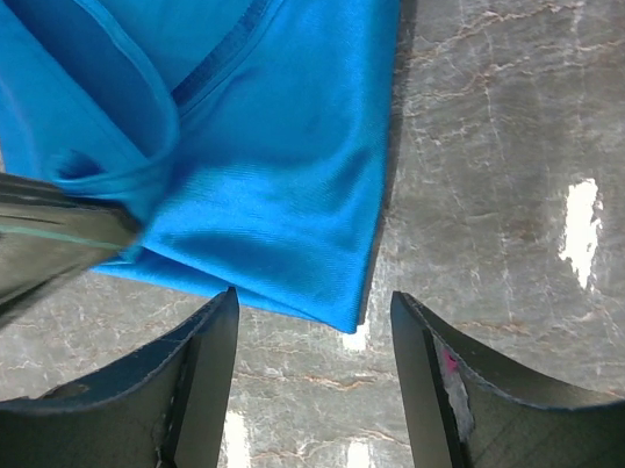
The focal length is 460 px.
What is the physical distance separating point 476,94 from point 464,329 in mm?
100

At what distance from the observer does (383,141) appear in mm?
187

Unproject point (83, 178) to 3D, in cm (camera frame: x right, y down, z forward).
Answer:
(-6.8, -1.6, 13.4)

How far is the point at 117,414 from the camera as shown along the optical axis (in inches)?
2.44

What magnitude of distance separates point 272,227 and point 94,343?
178mm

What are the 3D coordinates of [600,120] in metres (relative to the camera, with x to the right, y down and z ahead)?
(0.105, -0.041, 0.162)

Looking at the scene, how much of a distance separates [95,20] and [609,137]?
0.245 meters

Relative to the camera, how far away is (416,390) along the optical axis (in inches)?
4.38

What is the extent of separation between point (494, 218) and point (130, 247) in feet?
0.455

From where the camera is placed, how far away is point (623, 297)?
17.1cm

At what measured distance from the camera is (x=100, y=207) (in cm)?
13.4

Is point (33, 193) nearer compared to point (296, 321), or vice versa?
point (33, 193)

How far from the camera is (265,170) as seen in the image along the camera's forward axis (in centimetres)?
20.8

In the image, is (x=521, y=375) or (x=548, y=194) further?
(x=548, y=194)

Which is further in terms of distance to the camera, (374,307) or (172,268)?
(172,268)

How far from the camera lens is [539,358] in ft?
0.620

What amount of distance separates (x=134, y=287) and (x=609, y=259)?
0.820 ft

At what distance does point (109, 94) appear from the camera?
0.229m

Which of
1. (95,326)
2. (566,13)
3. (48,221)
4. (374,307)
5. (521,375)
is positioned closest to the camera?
(521,375)

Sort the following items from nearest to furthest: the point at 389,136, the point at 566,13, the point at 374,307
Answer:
the point at 566,13
the point at 389,136
the point at 374,307

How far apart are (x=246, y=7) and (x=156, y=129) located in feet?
0.235

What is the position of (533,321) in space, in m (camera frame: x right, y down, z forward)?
(0.093, 0.036, 0.187)

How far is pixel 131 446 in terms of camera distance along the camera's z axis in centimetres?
6.6
